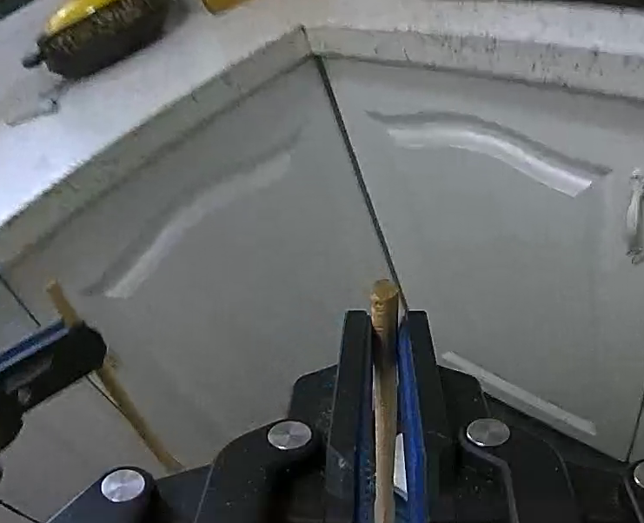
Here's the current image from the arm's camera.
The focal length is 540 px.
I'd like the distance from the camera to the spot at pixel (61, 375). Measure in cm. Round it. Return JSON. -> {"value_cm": 18}
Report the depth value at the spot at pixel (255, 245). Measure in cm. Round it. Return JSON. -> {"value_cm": 71}
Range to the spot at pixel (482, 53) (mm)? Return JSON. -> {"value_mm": 427}
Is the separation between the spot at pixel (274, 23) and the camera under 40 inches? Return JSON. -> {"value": true}
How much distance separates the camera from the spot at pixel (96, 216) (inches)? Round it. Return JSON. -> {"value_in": 21}
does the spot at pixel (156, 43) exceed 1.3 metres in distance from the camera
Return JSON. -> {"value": false}
